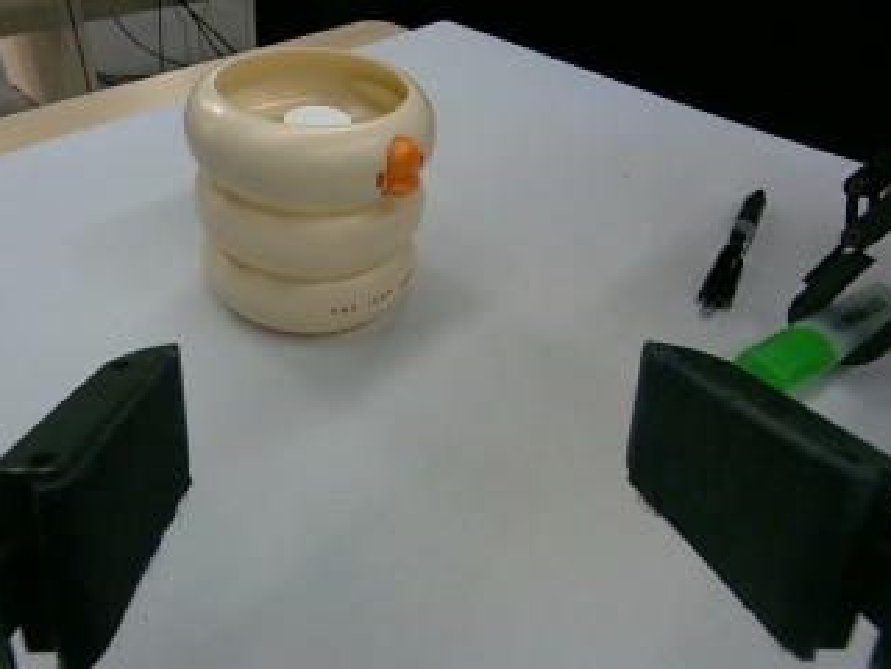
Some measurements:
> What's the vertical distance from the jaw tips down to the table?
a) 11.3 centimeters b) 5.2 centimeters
a) 11.3 centimeters
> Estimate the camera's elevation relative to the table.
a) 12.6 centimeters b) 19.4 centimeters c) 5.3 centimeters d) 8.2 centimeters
b) 19.4 centimeters
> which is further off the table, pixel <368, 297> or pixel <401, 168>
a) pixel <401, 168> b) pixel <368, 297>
a) pixel <401, 168>
